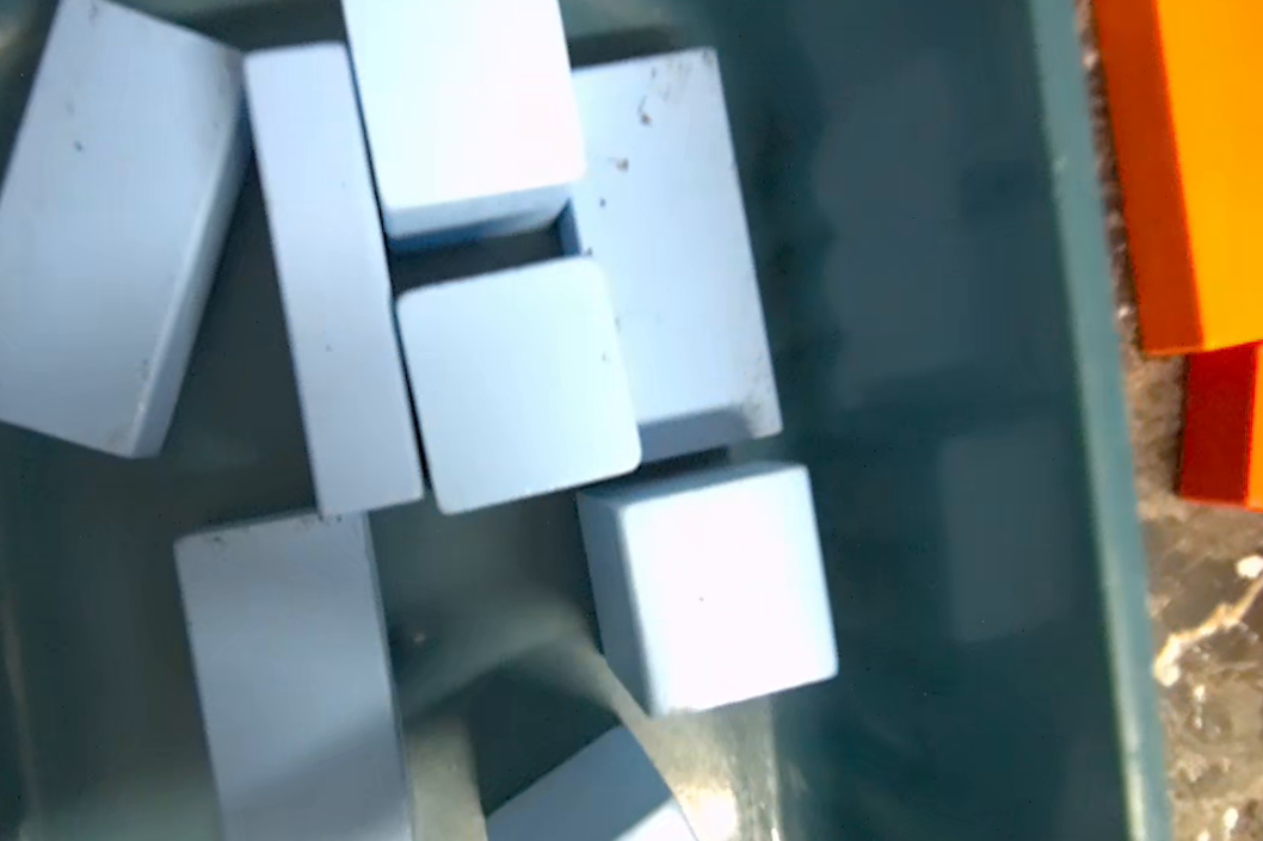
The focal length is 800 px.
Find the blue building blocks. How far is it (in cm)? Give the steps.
Location: (516, 388)
Edge pixels: (415, 405), (625, 361)
Span in the image = √((625 − 415)² + (405 − 361)²) = 215 px
Real span ≈ 3.0 cm
Depth = focal length × real span / span in the image = 800 × 3.0 / 215 = 11.2 cm
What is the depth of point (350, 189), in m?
0.11
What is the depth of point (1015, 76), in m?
0.09
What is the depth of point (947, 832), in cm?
11.6
